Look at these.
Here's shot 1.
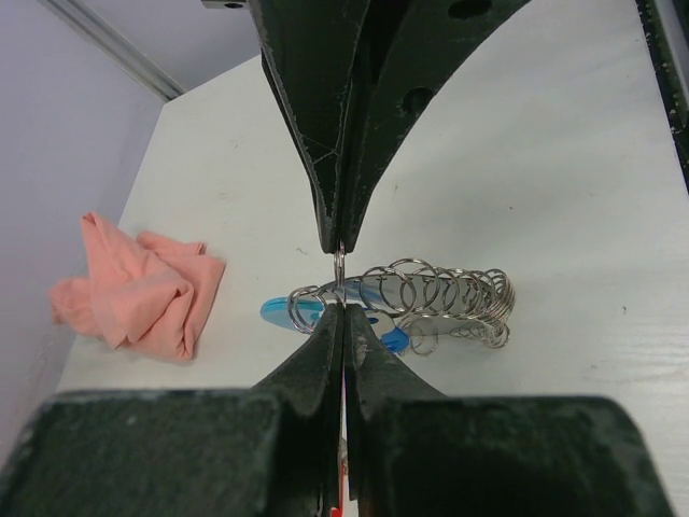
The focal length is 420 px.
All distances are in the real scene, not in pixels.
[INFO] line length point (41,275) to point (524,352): 24.7 inches.
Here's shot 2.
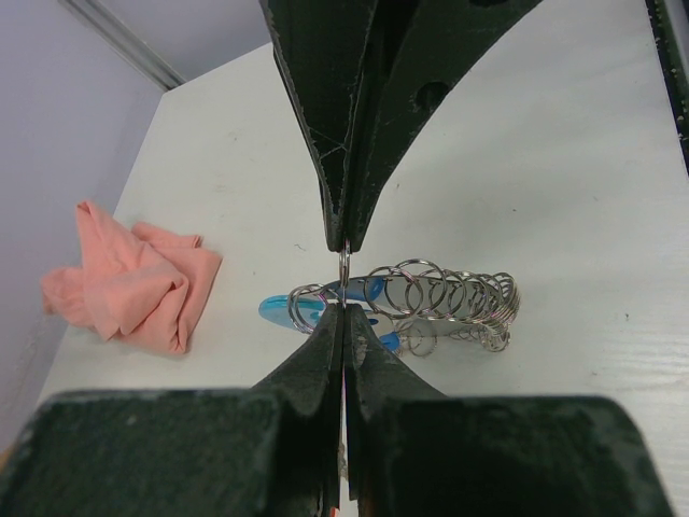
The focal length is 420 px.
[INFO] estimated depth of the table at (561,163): 12.2 inches.
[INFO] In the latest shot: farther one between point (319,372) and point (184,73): Point (184,73).
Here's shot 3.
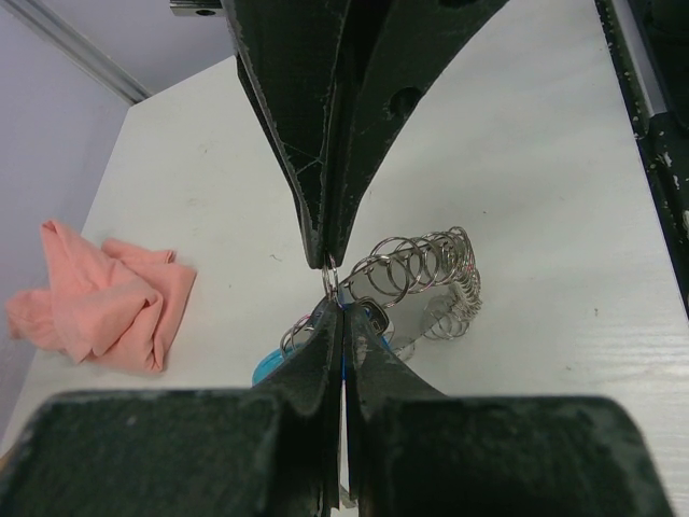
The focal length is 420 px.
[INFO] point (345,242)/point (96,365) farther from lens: Point (96,365).
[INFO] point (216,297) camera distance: 16.7 inches.
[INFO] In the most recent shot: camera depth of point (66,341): 17.3 inches.
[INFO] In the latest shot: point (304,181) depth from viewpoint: 4.6 inches.
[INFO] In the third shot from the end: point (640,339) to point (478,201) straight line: 5.8 inches.
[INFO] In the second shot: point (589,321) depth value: 10.1 inches.
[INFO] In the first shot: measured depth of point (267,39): 3.2 inches.
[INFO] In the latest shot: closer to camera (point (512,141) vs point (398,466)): Point (398,466).
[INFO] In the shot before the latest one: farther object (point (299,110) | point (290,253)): Point (290,253).
